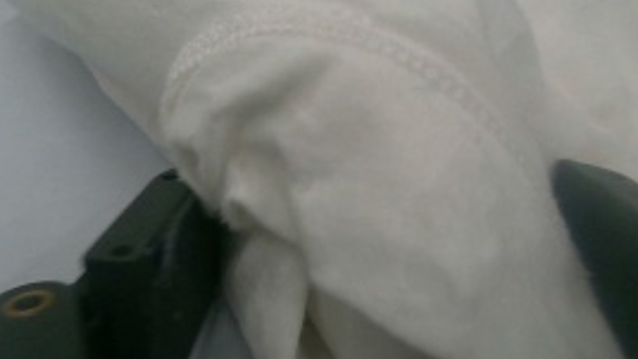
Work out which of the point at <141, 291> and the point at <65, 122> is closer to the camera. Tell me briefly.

Going with the point at <141, 291>.

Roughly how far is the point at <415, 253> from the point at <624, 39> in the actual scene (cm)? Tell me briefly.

10.4 centimeters or so.

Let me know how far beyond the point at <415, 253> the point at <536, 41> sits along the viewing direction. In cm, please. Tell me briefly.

Around 5.5 centimeters, I think.

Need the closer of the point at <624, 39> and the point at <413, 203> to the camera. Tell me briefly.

That would be the point at <413, 203>.

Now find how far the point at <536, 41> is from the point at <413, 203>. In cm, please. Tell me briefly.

Around 7.8 centimeters.

